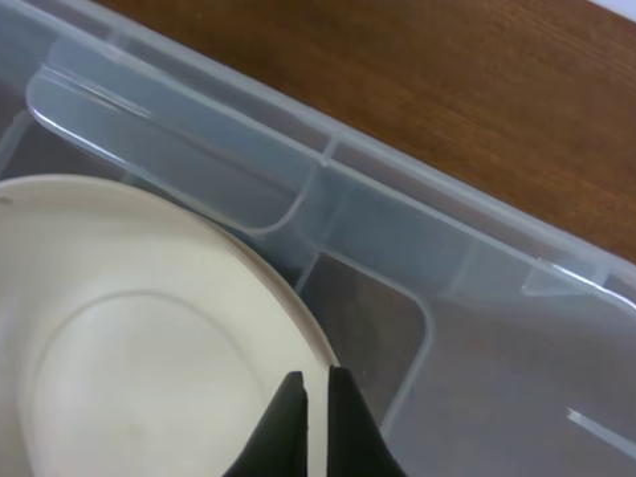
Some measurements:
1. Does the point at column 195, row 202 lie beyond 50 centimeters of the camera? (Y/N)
N
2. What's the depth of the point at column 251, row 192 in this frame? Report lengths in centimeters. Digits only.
22.6
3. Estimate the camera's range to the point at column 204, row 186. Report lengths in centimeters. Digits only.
22.6
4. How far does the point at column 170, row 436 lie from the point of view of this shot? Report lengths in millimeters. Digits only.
191
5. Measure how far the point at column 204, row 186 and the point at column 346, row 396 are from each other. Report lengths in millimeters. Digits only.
169
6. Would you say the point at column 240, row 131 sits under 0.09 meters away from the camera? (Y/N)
N
